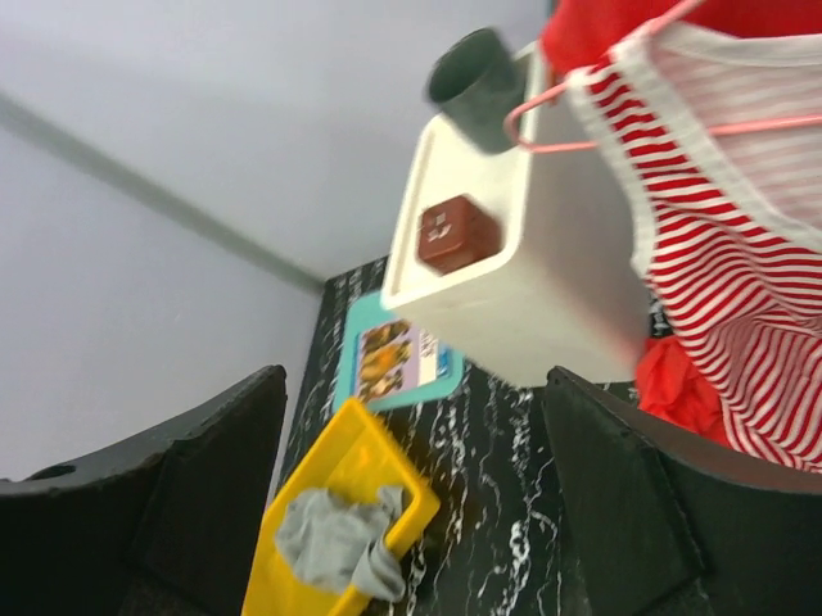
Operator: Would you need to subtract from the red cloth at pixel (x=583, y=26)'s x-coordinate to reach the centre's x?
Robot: yes
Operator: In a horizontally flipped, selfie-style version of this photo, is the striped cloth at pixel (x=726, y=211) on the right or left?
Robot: left
